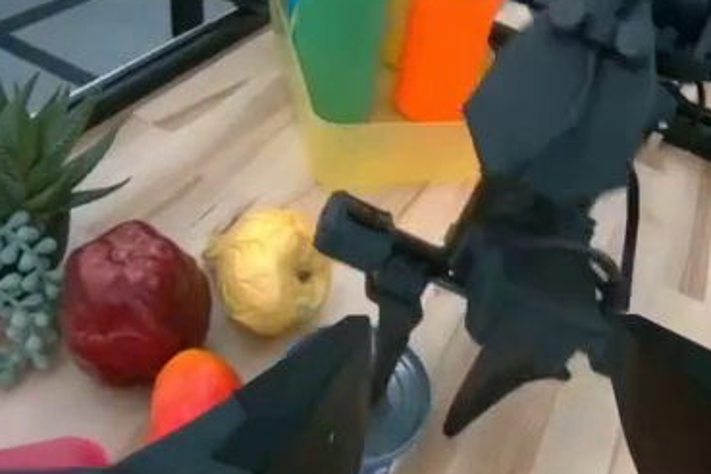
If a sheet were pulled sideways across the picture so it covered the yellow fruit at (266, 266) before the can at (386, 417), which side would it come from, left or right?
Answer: left
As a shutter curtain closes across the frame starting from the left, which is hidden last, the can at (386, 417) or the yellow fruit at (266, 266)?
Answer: the can
